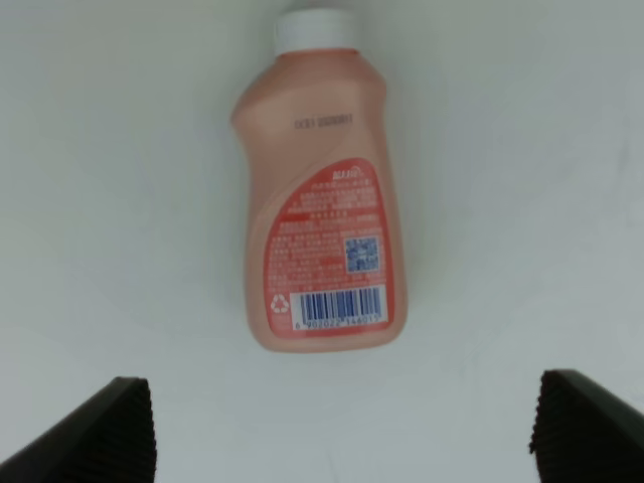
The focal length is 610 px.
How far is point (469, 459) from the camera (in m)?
0.23
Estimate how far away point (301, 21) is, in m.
0.19
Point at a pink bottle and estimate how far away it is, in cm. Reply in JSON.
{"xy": [327, 287], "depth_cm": 19.1}
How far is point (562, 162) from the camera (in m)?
0.22
